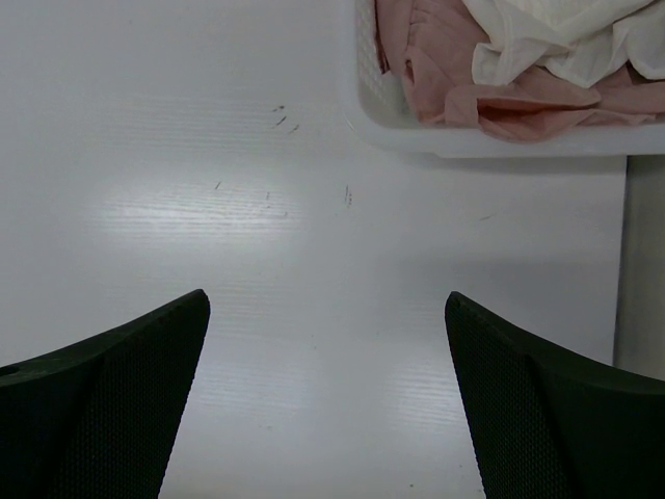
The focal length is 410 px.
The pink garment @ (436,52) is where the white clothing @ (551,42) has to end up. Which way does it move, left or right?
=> Left.
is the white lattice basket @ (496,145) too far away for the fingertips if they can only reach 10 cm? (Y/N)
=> Y.
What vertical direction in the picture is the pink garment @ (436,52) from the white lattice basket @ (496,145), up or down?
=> Up.
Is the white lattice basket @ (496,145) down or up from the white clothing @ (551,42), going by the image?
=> Down.
